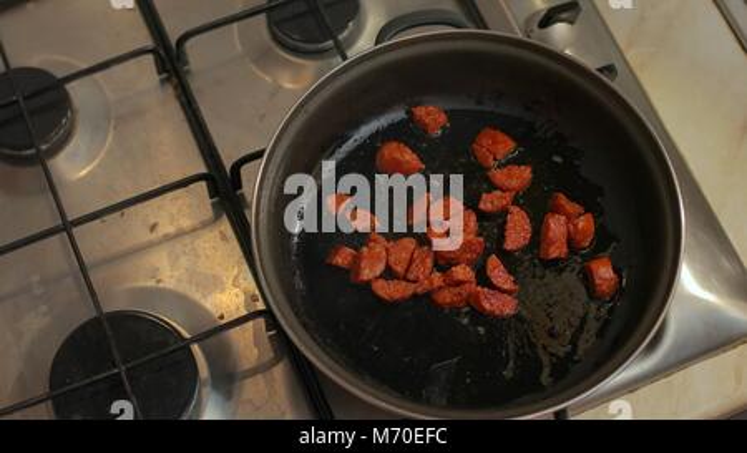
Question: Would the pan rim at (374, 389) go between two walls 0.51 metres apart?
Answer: Yes

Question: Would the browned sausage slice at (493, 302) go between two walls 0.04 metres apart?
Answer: Yes

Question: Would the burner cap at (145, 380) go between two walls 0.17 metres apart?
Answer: Yes

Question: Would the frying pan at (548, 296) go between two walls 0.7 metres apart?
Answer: Yes

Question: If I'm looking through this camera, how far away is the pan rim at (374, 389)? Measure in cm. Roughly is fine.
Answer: 77

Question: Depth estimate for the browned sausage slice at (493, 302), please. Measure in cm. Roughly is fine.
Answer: 81

